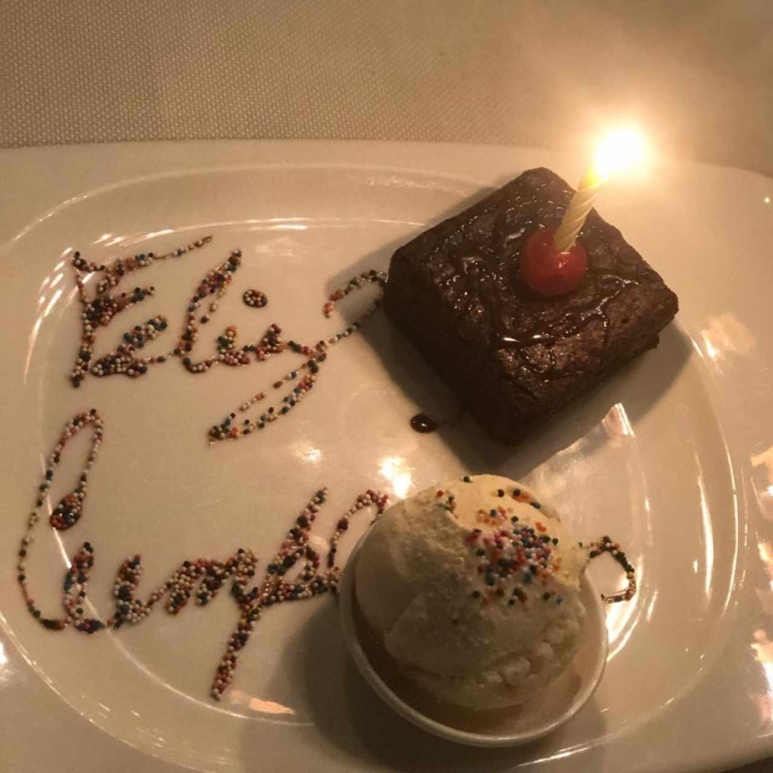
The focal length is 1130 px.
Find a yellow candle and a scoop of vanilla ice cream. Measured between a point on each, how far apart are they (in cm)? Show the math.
Yellow candle: pixel (593, 180), depth ≈ 31.5 cm
Scoop of vanilla ice cream: pixel (473, 591), depth ≈ 27.5 cm
Gap across the image ≈ 11.3 cm
Depth gap = 31.5 - 27.5 = 4.0 cm
Distance = sqrt(gap across the image^2 + depth gap^2) = sqrt(11.3^2 + 4.0^2) = 12.0 cm
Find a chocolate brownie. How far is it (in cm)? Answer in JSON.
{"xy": [516, 322], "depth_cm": 33.2}
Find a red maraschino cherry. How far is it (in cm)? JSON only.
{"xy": [551, 265], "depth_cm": 33.1}
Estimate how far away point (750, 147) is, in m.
0.443
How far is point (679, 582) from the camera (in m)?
0.333
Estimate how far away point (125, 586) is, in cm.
31.0
